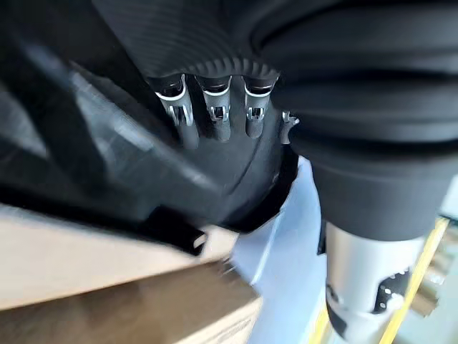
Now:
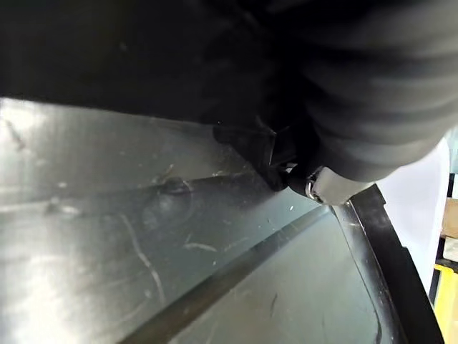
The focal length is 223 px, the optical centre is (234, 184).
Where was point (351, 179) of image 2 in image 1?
moved
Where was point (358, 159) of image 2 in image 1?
moved
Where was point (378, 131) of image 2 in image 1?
moved
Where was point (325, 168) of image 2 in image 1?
moved
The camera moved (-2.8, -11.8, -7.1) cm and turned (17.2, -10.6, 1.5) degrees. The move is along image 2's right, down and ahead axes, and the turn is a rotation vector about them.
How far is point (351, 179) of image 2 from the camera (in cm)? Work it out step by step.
In image 1: it moved, so can't triangulate
Depth by eye ≈ 8.3 cm
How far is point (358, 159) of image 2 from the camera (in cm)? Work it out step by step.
In image 1: it moved, so can't triangulate
Depth by eye ≈ 7.4 cm
